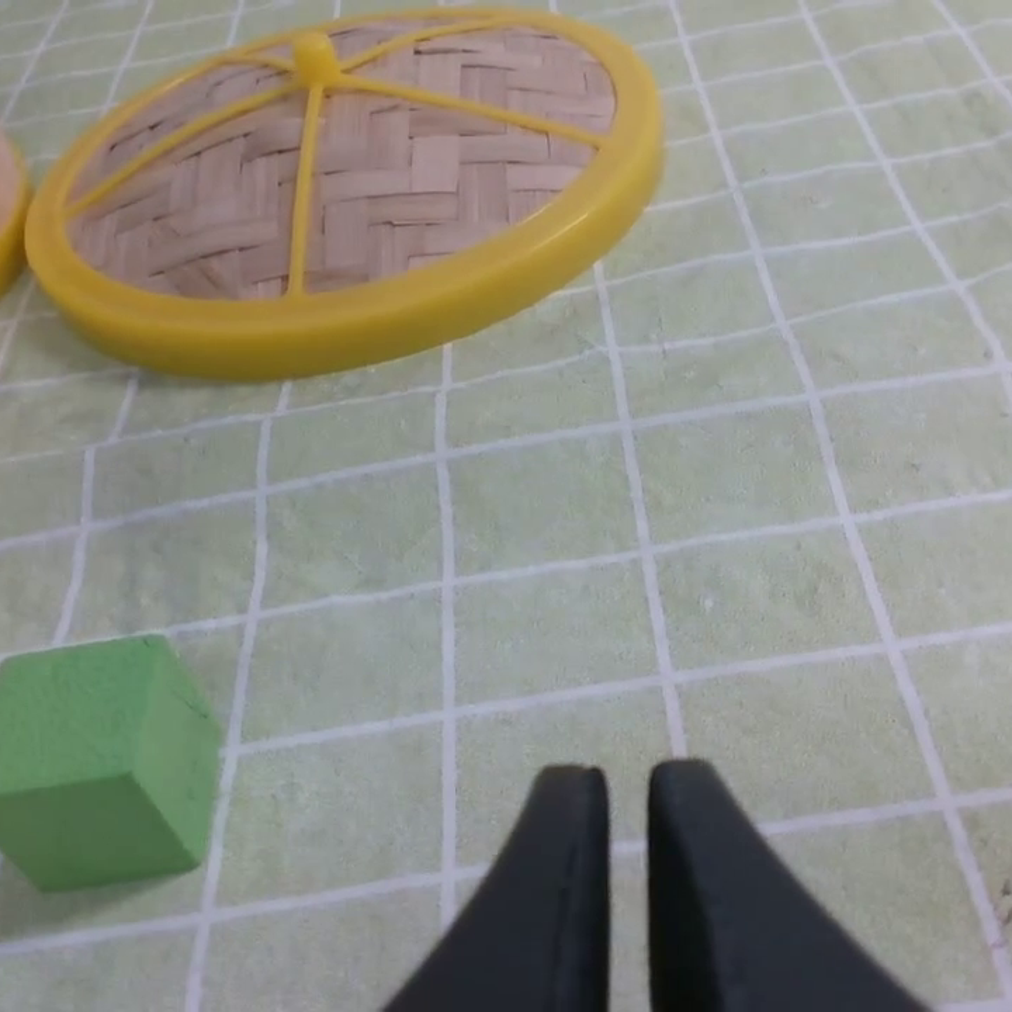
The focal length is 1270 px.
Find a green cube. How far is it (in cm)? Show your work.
Pixel: (89, 782)
Edge pixels: (72, 647), (108, 883)
Size in the image = √((108 - 72)² + (883 - 647)²) = 239 px
Actual size ≈ 4.9 cm
Distance from the camera = focal length · actual size / size in the image = 1270 · 4.9 / 239 = 26.0 cm
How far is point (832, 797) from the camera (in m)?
0.253
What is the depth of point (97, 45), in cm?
61.9
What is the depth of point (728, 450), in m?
0.332
